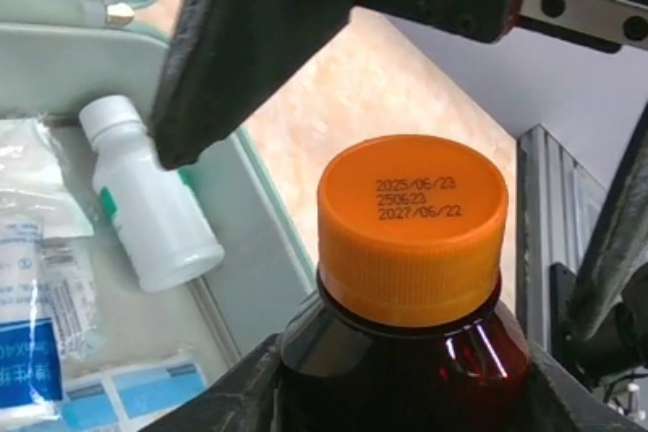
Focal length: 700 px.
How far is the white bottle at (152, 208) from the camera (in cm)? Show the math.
True span ≈ 10.5 cm
Edges: (98, 99), (188, 280)
Span in pixels = √((188 − 98)² + (280 − 99)²) = 202 px
Distance from the camera = focal length × true span ÷ span in pixels = 700 × 10.5 ÷ 202 = 36.4 cm
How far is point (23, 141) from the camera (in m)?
0.338
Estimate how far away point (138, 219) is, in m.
0.345
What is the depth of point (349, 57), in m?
0.626
